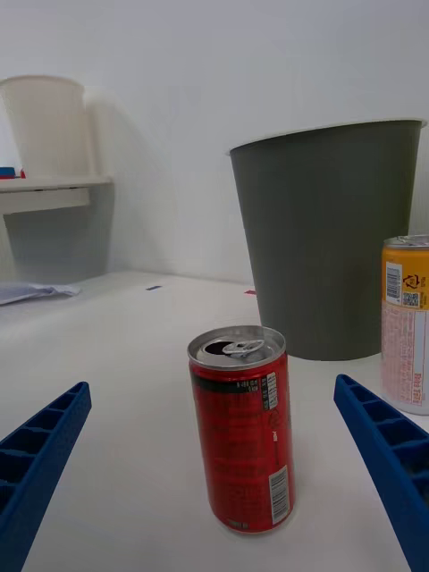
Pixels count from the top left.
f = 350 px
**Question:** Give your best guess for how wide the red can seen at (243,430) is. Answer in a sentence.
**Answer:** For the red can seen at (243,430), the width is 48 millimetres.

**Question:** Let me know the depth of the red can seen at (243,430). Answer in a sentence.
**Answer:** The distance from the camera to the red can seen at (243,430) comes out to 168 millimetres.

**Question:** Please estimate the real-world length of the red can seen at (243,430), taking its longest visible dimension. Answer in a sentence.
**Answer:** Measured along its longest side, the red can seen at (243,430) is about 109 millimetres.

